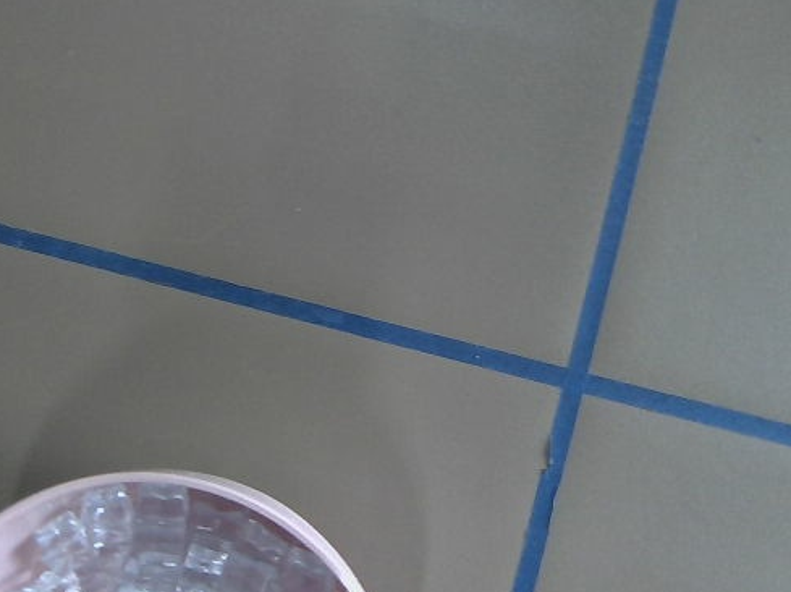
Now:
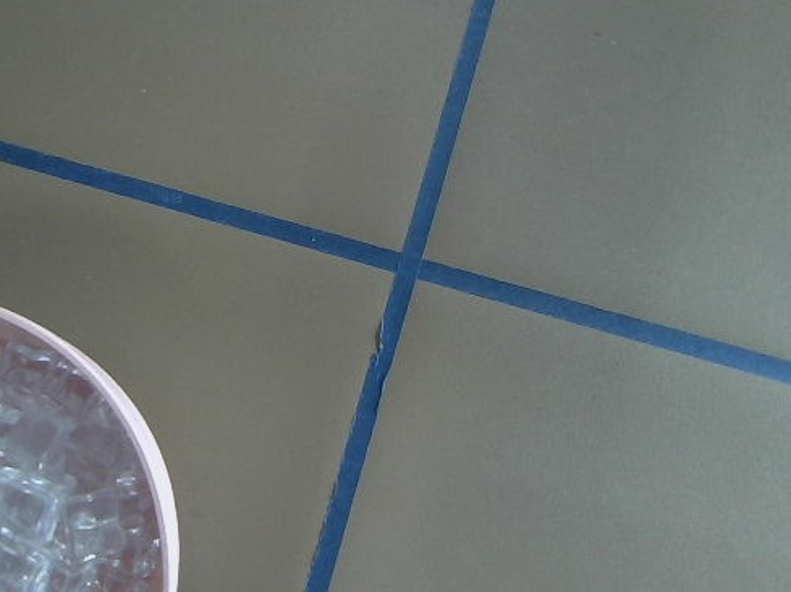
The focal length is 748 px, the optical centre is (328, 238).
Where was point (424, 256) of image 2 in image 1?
[590, 371]
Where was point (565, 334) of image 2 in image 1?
[734, 445]
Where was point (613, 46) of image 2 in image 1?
[775, 152]
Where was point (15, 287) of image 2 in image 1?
[182, 409]
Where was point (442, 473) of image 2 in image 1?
[616, 584]
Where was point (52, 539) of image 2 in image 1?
out of view
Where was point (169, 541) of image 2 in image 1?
out of view
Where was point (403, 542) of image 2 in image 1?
out of view
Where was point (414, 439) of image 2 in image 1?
[588, 552]
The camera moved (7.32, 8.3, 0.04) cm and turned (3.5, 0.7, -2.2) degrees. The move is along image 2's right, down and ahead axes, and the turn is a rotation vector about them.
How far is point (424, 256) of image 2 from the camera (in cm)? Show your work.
Match in image 1: (590, 371)
Lens distortion: small
With the camera's turn undone = (590, 371) rotated by (-3.5, -0.7, 2.2) degrees = (577, 428)
Shift in y = 428 − 256 = 172 px
Pixels from centre = 428 − 238 = 190 px
Depth = (focal length × move down − pixels from centre × move ahead) ÷ shift = (748 × 8.3 − 190 × 0.04) ÷ 172 = (6208.4 − 7.6) ÷ 172 = 6200.8 ÷ 172 = 36.1 cm
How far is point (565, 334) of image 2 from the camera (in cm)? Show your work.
Match in image 1: (734, 445)
Lens distortion: small
With the camera's turn undone = (734, 445) rotated by (-3.5, -0.7, 2.2) degrees = (721, 509)
Shift in y = 509 − 334 = 175 px
Pixels from centre = 509 − 238 = 271 px
Depth = (focal length × move down − pixels from centre × move ahead) ÷ shift = (748 × 8.3 − 271 × 0.04) ÷ 175 = (6208.4 − 10.84) ÷ 175 = 6197.56 ÷ 175 = 35.4 cm
